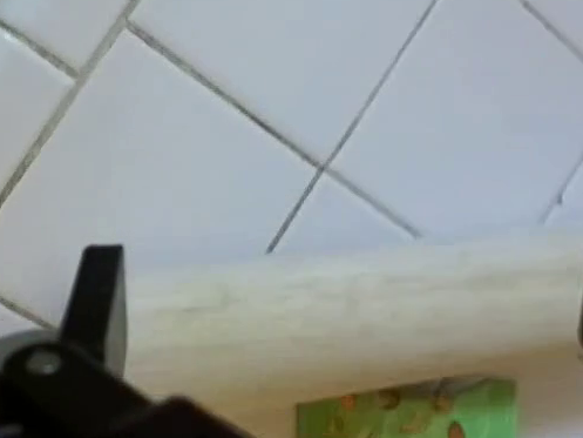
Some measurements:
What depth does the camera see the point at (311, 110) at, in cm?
35.0

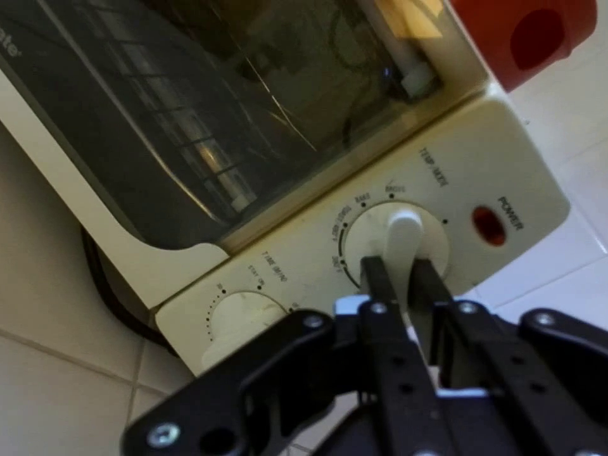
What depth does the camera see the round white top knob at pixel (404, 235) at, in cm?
16.1

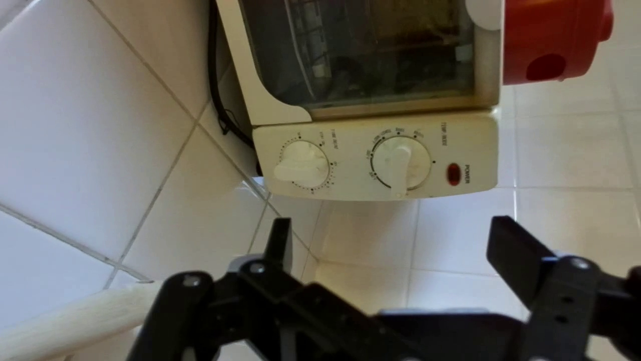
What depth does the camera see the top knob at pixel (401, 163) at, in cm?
23.9

